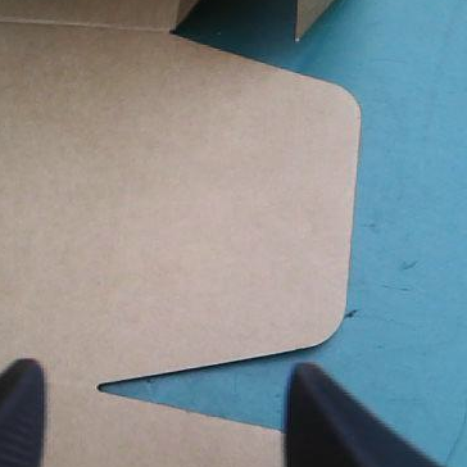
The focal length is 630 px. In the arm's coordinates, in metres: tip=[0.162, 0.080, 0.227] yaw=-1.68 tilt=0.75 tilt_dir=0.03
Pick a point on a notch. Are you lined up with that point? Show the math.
Notch: pixel (198, 391)
Where the gripper would land if it went straight down: (201, 449)
Offset right in the image ≈ -0.001 m
Offset up in the image ≈ 0.022 m
Image right, in the arm's axes = (cos(yaw), sin(yaw)) = (cos(-1.68), sin(-1.68)) = (-0.109, -0.994)
Image up, in the arm's axes = (-sin(yaw), cos(yaw)) = (0.994, -0.109)
Move = offset right × image right + offset up × image up = -0.001 × (-0.109, -0.994) + 0.022 × (0.994, -0.109) = (0.022, -0.001) m
New position = tip + move = (0.162, 0.080) + (0.022, -0.001) = (0.184, 0.079) m
Length of the move = √(0.022² + (-0.001)²) = 0.022 m
Lined up (within 0.02 m)? 0.022 ≥ 0.02, so no
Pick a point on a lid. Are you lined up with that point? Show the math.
Lid: pixel (4, 193)
Where the gripper would land if it went straight down: (201, 449)
Offset right in the image ≈ -0.091 m
Offset up in the image ≈ 0.114 m
Image right, in the arm's axes = (cos(yaw), sin(yaw)) = (cos(-1.68), sin(-1.68)) = (-0.109, -0.994)
Image up, in the arm's axes = (-sin(yaw), cos(yaw)) = (0.994, -0.109)
Move = offset right × image right + offset up × image up = -0.091 × (-0.109, -0.994) + 0.114 × (0.994, -0.109) = (0.123, 0.078) m
New position = tip + move = (0.162, 0.080) + (0.123, 0.078) = (0.285, 0.158) m
Length of the move = √(0.123² + 0.078²) = 0.146 m
Lined up (within 0.02 m)? 0.146 ≥ 0.02, so no
